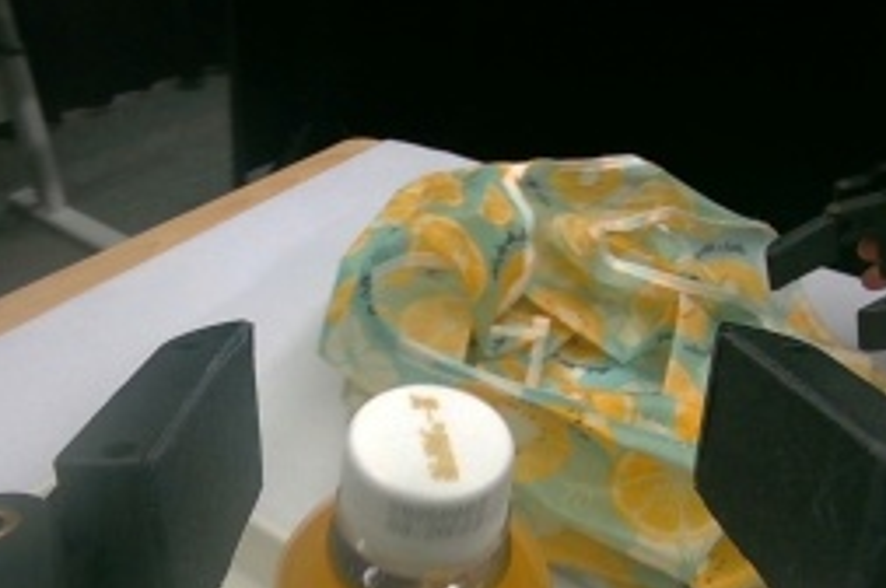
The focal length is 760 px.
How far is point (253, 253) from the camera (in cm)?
50.5
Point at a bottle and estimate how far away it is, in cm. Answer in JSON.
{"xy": [411, 582], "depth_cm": 13.4}
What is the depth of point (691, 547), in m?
0.247
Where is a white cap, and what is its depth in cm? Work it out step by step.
Location: (432, 453)
Opposite edges: (415, 576), (436, 385)
Size in pixels = √((436 - 415)² + (576 - 385)²) = 192 px
True size ≈ 3.5 cm
Distance = focal length × true size / size in pixels = 760 × 3.5 / 192 = 13.9 cm
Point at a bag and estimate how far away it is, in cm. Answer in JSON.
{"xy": [488, 271], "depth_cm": 34.6}
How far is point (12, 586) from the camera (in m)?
0.062
